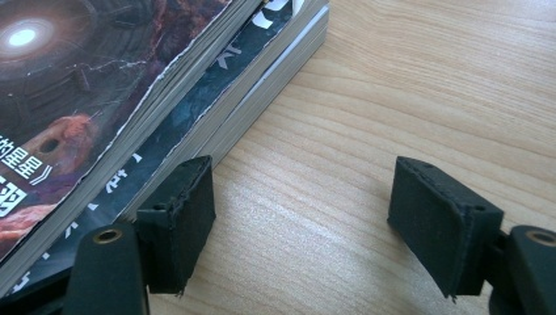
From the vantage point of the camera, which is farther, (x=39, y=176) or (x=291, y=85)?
(x=291, y=85)

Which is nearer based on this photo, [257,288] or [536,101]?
[257,288]

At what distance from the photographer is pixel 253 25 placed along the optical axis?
0.362ft

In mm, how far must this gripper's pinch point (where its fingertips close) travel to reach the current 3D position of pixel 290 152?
11

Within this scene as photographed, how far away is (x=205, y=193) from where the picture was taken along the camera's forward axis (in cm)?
8.1

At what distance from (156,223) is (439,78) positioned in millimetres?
138

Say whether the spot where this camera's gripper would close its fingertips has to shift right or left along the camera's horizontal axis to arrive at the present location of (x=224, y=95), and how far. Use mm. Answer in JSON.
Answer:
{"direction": "left", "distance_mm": 27}

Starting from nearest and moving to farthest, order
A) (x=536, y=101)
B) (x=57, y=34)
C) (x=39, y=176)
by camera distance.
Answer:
(x=39, y=176), (x=57, y=34), (x=536, y=101)

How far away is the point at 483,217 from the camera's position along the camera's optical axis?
6.1cm

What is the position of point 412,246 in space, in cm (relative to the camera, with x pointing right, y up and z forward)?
(3.8, -2.5, 8.0)

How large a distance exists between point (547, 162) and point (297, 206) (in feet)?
0.341

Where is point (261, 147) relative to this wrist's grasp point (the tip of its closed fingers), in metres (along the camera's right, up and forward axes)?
(-0.016, 0.011, 0.008)

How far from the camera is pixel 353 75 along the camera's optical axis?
0.137 m

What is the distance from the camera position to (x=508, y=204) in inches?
4.23

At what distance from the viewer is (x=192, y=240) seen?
73mm

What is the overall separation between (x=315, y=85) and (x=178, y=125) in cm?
7.1

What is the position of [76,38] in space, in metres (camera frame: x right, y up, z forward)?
(-0.072, 0.043, 0.102)

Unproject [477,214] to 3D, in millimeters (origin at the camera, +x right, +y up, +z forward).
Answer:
(43, -12, 60)

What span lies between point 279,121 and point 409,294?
81mm

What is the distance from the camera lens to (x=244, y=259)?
0.328 ft

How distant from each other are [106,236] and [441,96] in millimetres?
140

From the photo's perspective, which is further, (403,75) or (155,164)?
(403,75)

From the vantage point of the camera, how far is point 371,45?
14.6 cm

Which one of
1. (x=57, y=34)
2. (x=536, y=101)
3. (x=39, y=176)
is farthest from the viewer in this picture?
(x=536, y=101)

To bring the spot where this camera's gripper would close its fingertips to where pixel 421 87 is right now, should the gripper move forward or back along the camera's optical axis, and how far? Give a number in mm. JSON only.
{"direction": "forward", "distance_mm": 21}

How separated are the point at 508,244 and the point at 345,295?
0.169ft

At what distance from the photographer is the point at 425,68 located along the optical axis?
138 millimetres
